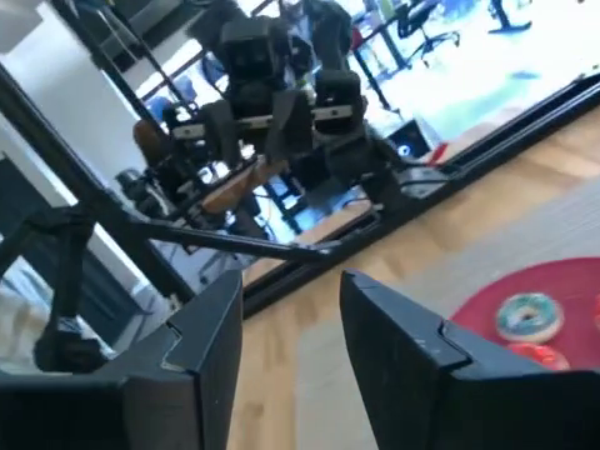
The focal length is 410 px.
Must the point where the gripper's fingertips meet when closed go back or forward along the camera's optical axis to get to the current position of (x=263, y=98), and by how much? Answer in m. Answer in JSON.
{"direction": "forward", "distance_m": 0.255}

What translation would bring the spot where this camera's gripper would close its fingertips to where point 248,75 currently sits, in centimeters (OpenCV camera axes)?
(-4.8, -15.5, 25.8)

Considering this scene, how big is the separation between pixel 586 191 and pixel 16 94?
2.324 feet

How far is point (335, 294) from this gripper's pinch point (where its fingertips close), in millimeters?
488

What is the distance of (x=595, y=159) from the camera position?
0.510 m

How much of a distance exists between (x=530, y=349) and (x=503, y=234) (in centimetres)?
18.8

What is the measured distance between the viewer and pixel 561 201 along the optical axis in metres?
0.483

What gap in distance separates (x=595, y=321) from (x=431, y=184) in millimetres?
329

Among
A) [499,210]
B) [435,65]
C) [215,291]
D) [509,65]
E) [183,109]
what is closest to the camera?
[215,291]

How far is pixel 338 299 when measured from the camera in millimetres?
573

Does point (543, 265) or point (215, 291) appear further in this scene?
point (543, 265)

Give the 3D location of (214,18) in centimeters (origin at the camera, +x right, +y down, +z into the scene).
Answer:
(-8.4, -20.1, 38.5)

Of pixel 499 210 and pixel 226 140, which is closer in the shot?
pixel 226 140

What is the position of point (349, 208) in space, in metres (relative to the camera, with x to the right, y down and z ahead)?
(0.090, -0.032, 0.782)

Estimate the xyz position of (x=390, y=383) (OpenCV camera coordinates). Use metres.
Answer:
(0.017, 0.030, 0.079)

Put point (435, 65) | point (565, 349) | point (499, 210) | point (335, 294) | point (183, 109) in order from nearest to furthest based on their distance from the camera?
1. point (565, 349)
2. point (183, 109)
3. point (499, 210)
4. point (335, 294)
5. point (435, 65)

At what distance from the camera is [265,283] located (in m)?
0.707

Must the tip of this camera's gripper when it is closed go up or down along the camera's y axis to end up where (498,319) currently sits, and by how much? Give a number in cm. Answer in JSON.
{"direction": "down", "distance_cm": 6.4}

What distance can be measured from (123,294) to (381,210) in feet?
10.857

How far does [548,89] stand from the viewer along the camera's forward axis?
677mm

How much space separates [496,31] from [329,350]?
4.314 metres

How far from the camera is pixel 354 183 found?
24.27 inches

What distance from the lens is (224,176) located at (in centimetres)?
190.3

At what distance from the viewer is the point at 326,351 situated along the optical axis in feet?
1.634

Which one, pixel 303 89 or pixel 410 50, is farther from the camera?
pixel 410 50

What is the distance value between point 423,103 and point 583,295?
3390 millimetres

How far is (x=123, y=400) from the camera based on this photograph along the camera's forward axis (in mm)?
32
